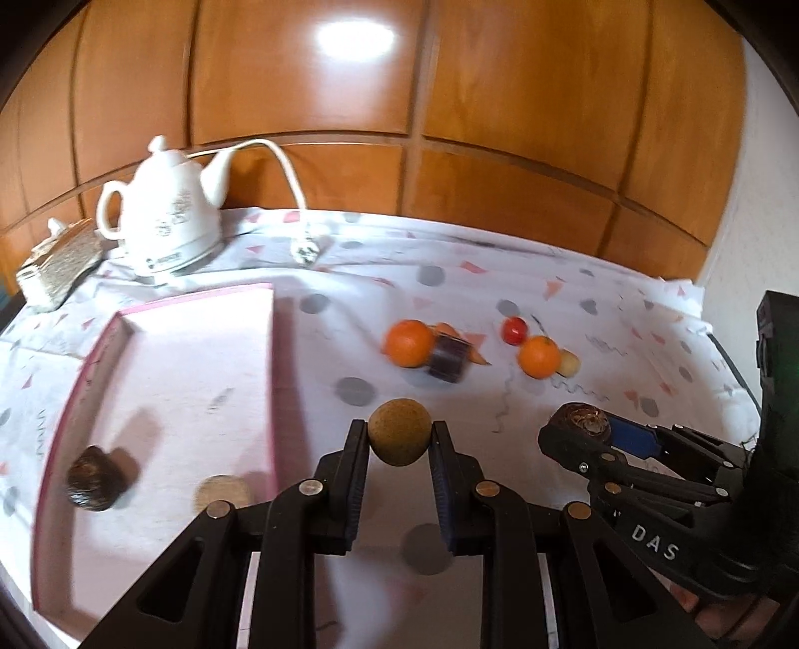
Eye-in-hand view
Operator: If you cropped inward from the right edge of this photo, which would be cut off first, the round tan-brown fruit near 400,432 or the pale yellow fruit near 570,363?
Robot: the pale yellow fruit
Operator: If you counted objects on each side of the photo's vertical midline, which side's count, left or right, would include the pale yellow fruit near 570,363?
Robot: right
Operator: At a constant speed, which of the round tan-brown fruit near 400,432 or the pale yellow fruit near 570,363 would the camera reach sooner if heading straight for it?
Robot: the round tan-brown fruit
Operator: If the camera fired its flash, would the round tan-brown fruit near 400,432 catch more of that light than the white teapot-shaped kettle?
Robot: yes
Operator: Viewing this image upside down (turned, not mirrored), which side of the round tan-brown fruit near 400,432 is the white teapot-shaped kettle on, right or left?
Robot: right
